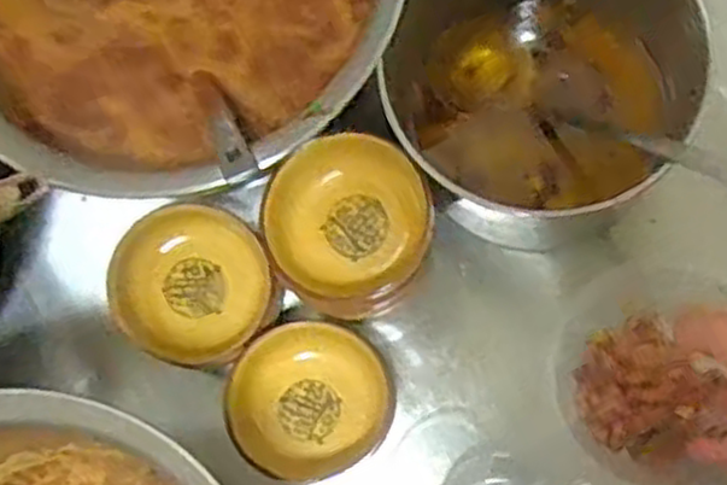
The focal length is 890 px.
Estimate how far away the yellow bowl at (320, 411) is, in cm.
57.2
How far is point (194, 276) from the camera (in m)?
0.570
